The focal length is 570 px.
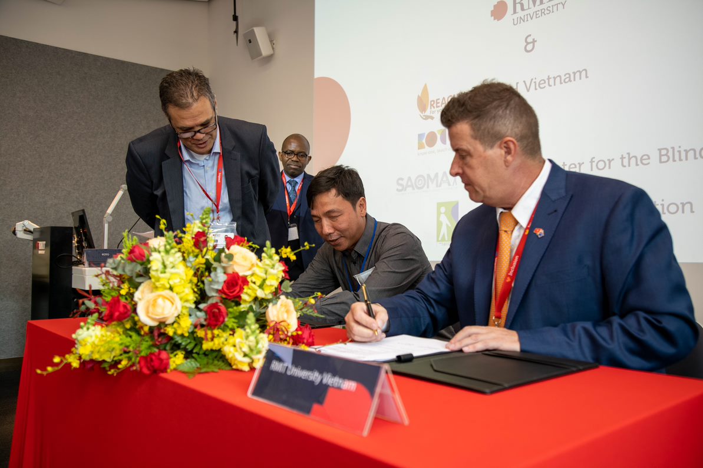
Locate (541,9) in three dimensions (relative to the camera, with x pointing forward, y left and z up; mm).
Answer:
(2365, -794, 942)

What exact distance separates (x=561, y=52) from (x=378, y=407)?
2033 mm

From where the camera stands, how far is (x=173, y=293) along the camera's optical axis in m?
1.07

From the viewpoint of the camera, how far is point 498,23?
8.30 ft

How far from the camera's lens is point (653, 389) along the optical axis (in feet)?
3.01

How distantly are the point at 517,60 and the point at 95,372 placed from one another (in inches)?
81.8

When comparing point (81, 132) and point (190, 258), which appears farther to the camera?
point (81, 132)

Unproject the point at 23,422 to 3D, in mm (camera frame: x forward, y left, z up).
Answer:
(1653, 960, -553)

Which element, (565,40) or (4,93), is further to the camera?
(4,93)

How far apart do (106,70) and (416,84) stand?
3850 millimetres

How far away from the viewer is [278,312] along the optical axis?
1136 millimetres

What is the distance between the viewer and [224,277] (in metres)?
1.10

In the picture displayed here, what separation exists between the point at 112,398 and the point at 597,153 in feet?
6.33

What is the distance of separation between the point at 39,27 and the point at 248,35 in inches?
75.3

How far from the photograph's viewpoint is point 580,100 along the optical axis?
2.27 meters

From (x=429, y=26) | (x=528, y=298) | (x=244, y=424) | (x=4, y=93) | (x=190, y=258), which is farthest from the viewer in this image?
(x=4, y=93)

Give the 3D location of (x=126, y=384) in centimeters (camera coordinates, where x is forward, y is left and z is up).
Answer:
(112, 44, -30)

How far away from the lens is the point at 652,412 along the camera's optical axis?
2.58 feet

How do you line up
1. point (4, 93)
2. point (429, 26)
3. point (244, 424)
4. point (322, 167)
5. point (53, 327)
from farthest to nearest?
point (4, 93)
point (322, 167)
point (429, 26)
point (53, 327)
point (244, 424)

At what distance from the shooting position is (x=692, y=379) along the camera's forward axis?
3.22 ft

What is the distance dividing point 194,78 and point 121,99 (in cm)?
402

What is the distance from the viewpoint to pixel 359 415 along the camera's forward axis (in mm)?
684

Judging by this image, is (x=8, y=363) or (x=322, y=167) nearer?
(x=322, y=167)
